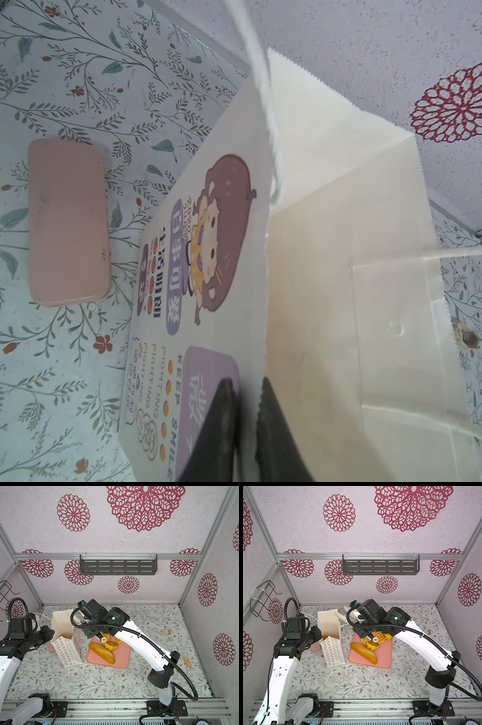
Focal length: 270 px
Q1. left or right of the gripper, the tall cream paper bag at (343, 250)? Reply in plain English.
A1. Right, no doubt.

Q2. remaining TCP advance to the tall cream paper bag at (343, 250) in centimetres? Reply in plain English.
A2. Roughly 10.2 cm ahead of the tips.

